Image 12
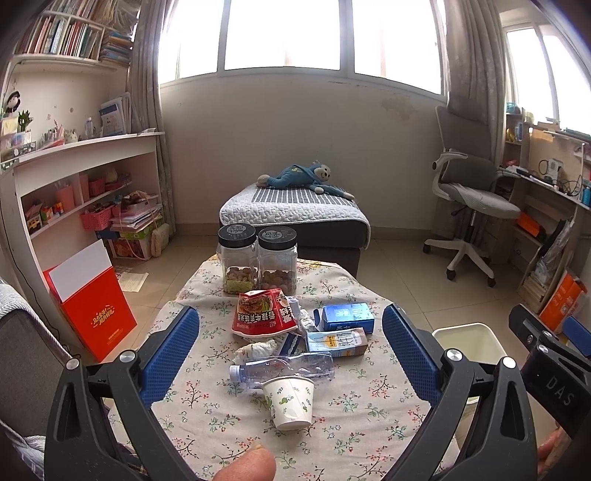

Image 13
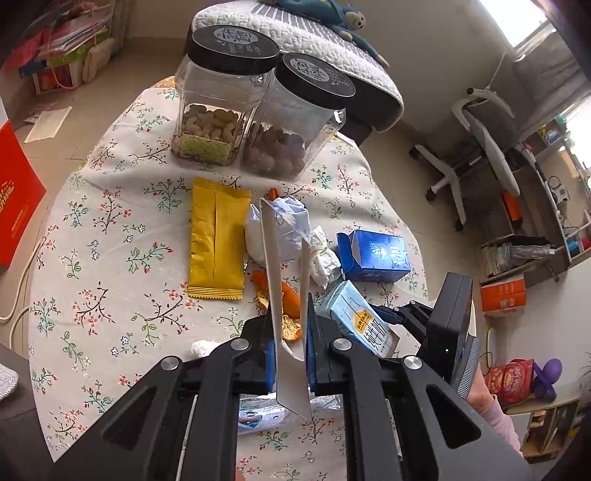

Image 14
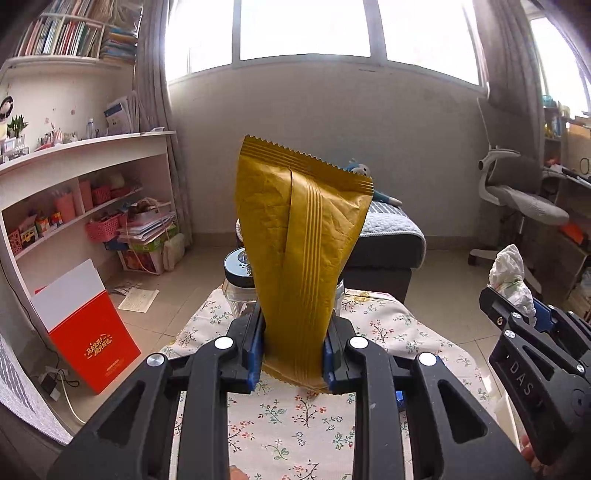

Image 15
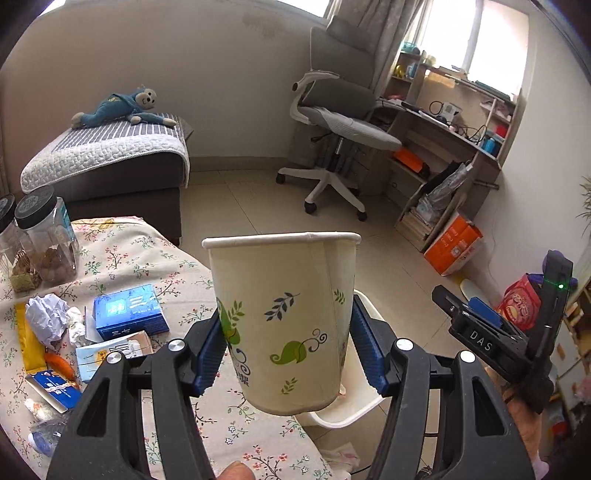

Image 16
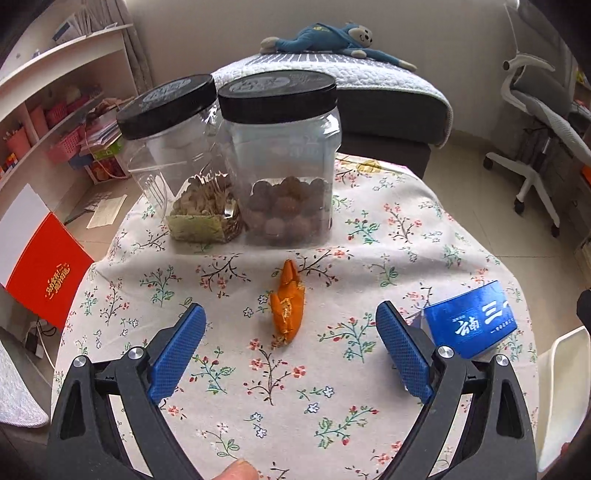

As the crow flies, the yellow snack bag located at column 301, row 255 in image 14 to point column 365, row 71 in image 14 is one hundred twenty-six centimetres.
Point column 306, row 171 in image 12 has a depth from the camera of one hundred seven centimetres.
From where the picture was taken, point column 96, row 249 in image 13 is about eighteen centimetres away.
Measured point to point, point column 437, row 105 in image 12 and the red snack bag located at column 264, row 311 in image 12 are one hundred fifty-five centimetres apart.
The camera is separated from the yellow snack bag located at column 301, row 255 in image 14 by eight centimetres.
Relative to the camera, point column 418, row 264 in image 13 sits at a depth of thirty-nine centimetres.
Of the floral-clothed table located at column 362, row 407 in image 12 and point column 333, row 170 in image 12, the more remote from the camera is point column 333, row 170 in image 12.
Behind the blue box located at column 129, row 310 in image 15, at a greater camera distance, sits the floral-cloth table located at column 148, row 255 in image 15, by twelve centimetres.
